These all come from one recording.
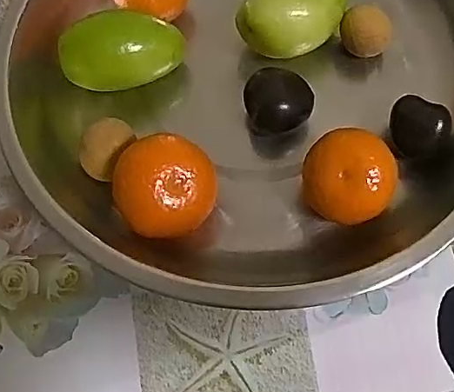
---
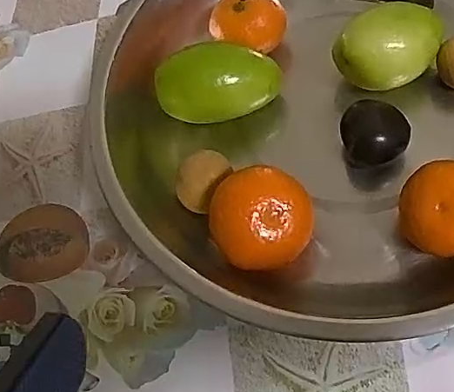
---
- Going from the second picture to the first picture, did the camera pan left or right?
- right
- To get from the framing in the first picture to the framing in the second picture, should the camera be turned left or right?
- left
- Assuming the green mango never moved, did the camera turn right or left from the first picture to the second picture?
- left
